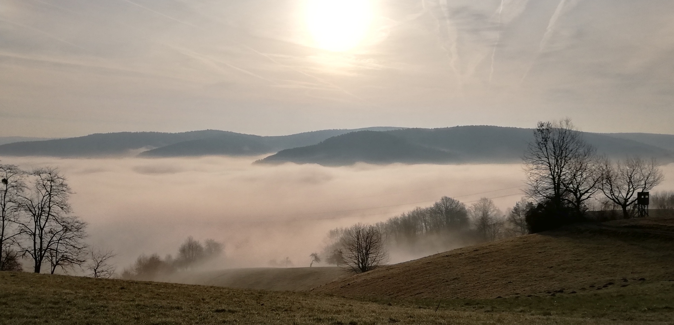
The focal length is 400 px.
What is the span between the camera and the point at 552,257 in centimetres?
3984

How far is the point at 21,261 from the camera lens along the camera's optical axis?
60312 millimetres

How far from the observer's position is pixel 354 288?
140 feet

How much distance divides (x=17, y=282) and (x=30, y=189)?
24.8m

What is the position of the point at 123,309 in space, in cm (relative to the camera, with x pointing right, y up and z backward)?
(-1012, -696, -1909)

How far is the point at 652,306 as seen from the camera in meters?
22.9

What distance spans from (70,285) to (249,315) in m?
12.5

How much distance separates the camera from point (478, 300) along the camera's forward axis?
29781 millimetres

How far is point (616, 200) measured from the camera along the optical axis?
6950cm

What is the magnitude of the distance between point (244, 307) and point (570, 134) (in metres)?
58.6

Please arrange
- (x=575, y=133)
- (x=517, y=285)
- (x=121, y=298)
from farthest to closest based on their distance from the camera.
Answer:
(x=575, y=133)
(x=517, y=285)
(x=121, y=298)

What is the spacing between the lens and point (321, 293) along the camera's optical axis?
3712 centimetres

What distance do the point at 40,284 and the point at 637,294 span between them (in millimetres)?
36565

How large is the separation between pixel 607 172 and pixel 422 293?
55.4m

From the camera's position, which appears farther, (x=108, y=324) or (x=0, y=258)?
(x=0, y=258)

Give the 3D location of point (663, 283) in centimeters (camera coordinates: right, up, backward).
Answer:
(2212, -820, -2725)

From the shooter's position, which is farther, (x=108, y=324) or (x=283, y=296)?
(x=283, y=296)

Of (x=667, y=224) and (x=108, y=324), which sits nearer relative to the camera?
(x=108, y=324)

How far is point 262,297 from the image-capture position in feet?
85.3

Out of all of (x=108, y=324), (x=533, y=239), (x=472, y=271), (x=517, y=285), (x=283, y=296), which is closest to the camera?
(x=108, y=324)

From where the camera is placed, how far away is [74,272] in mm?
49250

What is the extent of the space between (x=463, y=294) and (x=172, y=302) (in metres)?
22.1

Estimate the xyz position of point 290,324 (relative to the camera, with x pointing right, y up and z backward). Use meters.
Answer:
(-2.09, -7.32, -18.11)
